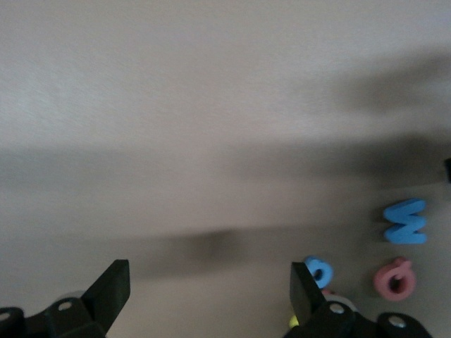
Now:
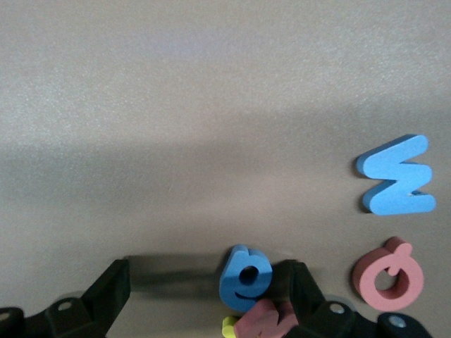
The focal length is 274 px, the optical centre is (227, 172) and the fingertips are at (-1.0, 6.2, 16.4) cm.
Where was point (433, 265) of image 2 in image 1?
[422, 275]
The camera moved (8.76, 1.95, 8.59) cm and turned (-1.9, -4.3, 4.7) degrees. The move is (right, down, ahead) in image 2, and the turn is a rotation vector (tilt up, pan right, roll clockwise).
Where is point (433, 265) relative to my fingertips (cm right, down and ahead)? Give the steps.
Match in image 1: (422, 275)
Lens distortion: small, but the shift is too small to rely on once the turn is undone
Estimated depth ≈ 14.6 cm
Right of the camera = (x - centre x) * depth / focal length = (433 - 227) * 14.6 / 274 = 11.0 cm
Down from the camera = (y - centre y) * depth / focal length = (265 - 172) * 14.6 / 274 = 5.0 cm
From the fingertips = (right, down, depth) - fingertips = (11.0, 5.0, 14.6) - (-1.0, 6.2, 16.4) = (12.0, -1.2, -1.8) cm
Would the fingertips close on that exact spot? no
